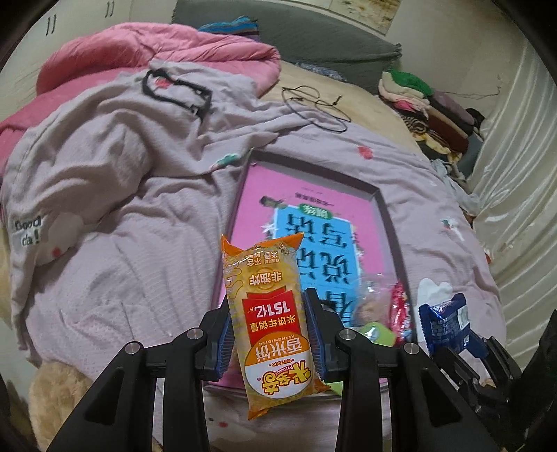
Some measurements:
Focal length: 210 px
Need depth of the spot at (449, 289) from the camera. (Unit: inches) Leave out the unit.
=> 10.9
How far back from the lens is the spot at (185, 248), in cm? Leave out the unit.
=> 22.4
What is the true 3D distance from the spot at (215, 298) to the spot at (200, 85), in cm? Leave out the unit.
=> 42.5
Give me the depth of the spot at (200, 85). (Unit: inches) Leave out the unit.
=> 13.7
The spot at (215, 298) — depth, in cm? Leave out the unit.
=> 18.0
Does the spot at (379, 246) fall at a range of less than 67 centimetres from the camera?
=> Yes
